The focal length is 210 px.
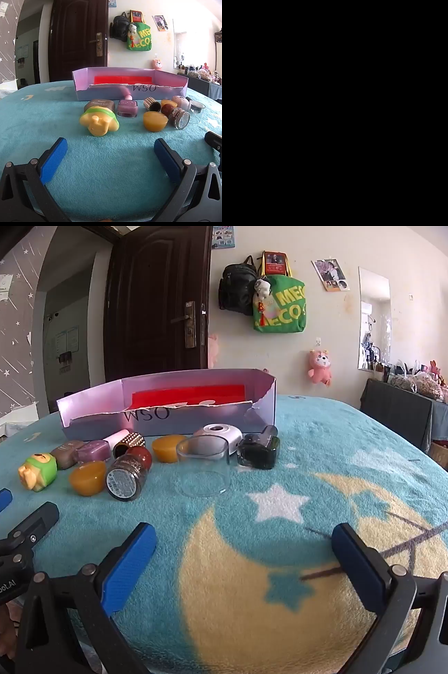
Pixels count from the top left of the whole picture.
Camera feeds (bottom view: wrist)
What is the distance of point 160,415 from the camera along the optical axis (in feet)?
0.776

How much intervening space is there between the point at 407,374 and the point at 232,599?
62.67 inches

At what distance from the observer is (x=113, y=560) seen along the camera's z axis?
0.228 feet

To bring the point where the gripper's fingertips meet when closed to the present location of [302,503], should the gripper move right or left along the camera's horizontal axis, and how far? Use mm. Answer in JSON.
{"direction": "right", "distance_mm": 39}

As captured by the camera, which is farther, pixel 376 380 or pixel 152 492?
pixel 376 380

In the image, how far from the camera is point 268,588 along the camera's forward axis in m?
0.078

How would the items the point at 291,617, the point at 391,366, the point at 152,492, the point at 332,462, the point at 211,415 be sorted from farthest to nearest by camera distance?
the point at 391,366 > the point at 211,415 > the point at 332,462 > the point at 152,492 > the point at 291,617

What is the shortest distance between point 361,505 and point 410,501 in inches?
2.03

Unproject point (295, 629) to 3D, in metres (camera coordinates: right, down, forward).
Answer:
(0.026, 0.071, 0.057)

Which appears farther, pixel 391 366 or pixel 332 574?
pixel 391 366

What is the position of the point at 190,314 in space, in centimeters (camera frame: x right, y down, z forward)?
(-18.5, -68.7, 90.4)

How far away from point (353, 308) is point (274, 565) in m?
1.661

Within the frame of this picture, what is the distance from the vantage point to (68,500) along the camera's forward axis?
0.140 meters

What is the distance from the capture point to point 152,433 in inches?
10.05

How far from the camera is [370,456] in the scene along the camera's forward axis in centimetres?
18.9

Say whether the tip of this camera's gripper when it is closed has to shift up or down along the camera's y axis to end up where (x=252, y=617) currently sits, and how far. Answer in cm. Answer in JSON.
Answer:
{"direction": "down", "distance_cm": 2.2}

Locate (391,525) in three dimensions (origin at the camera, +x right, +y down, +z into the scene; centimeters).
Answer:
(10.8, 4.8, 9.9)

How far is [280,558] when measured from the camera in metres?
0.094

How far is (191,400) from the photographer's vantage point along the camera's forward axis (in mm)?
428

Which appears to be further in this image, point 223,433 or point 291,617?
point 223,433

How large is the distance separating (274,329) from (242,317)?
0.237 meters

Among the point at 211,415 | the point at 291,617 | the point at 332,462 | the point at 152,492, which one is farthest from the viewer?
the point at 211,415

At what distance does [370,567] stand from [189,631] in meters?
0.076

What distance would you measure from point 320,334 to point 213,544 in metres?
1.464

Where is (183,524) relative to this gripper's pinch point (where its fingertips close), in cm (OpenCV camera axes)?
(-3.8, -0.1, -0.5)

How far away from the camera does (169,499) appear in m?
0.144

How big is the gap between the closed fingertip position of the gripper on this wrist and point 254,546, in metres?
0.024
